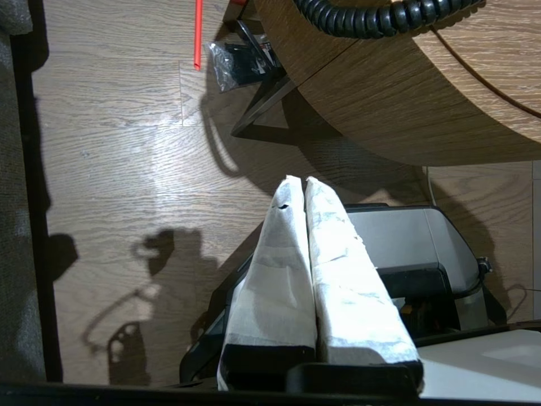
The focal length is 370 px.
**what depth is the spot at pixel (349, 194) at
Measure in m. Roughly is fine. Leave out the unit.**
0.85

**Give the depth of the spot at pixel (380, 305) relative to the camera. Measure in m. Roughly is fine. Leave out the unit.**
0.08

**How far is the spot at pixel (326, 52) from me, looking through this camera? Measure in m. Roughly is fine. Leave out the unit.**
0.26

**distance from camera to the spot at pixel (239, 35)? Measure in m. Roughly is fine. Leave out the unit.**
0.77

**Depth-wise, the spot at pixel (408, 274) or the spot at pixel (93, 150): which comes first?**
spot at pixel (408, 274)

